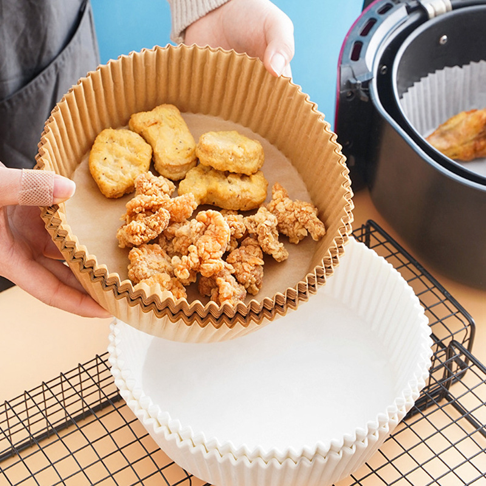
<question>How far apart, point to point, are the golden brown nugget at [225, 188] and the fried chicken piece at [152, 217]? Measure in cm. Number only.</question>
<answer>5.6</answer>
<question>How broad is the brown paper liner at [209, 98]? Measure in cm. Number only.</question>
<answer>18.6</answer>
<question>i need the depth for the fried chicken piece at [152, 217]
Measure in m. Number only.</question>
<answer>0.517</answer>
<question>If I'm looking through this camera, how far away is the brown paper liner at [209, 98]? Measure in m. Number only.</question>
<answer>0.587</answer>
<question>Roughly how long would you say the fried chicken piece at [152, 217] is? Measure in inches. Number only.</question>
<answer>1.9</answer>
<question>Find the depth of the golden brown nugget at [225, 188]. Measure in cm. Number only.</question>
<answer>55.0</answer>
